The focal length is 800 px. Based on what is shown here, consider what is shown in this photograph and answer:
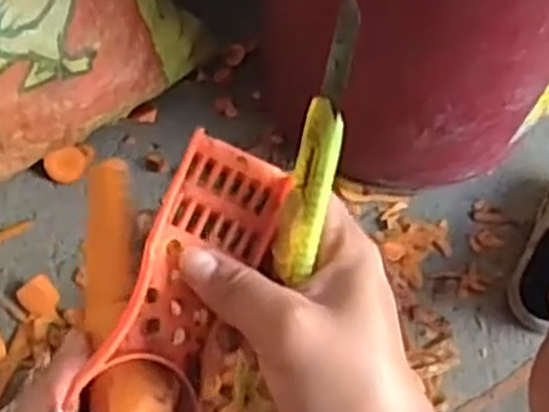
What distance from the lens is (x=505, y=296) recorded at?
959mm

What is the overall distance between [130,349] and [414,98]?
0.61 meters

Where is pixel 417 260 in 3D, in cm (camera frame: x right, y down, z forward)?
(16.9, 6.4, 97.6)

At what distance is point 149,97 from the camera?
3.283 feet

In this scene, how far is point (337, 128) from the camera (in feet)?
0.93

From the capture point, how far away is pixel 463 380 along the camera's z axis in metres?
0.91

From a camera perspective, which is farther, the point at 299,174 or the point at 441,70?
the point at 441,70

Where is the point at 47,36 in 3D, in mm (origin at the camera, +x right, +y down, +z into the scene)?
(-239, -178, 817)

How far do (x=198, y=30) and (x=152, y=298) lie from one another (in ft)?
2.59

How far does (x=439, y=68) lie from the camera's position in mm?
804

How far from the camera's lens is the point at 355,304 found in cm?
29.0

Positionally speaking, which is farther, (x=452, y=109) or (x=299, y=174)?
(x=452, y=109)

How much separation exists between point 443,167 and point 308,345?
2.359 feet

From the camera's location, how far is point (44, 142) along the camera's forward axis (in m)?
0.90

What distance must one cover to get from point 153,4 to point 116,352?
75.0 cm

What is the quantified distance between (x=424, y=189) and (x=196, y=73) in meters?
0.34

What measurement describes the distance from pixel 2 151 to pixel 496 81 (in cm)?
53.4

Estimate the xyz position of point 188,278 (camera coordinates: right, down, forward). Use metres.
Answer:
(-0.033, 0.027, 0.304)

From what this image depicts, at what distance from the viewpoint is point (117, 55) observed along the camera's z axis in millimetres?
899

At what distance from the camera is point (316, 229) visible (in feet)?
0.98
